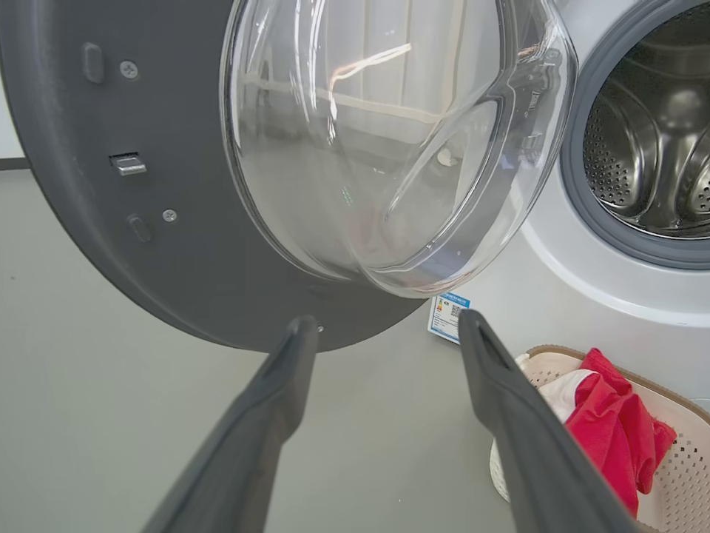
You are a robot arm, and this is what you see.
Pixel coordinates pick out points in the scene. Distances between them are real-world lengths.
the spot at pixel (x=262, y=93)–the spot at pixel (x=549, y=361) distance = 52.3cm
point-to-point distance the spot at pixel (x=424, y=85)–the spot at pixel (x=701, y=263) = 43.6cm
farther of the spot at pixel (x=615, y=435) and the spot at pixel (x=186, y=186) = the spot at pixel (x=615, y=435)
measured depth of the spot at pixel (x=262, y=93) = 19.2cm
